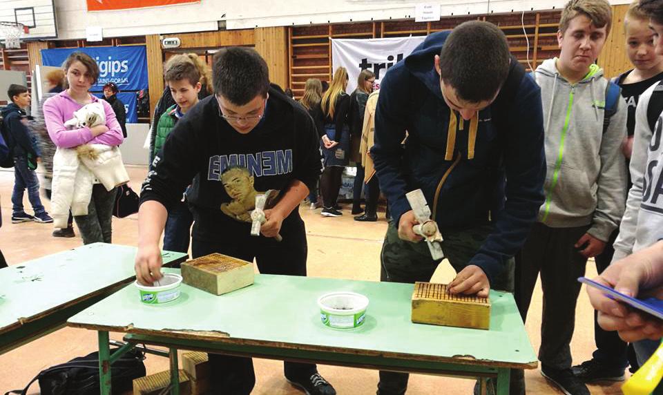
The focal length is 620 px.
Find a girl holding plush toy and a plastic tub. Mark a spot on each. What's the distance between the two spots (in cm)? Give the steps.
Girl holding plush toy: at (83, 151), depth ≈ 360.9 cm
Plastic tub: at (342, 309), depth ≈ 191.6 cm
Difference in the image plane ≈ 161.0 cm
Depth difference = 360.9 - 191.6 = 169.3 cm
Straight-line distance = √(difference in the image plane² + depth difference²) = √(161.0² + 169.3²) = 233.6 cm
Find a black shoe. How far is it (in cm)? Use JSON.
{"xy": [597, 371], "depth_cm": 276.3}
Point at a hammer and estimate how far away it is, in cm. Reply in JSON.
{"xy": [425, 223], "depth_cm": 206.6}
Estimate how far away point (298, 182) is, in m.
2.47
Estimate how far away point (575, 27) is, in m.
2.39
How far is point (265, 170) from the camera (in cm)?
239.1
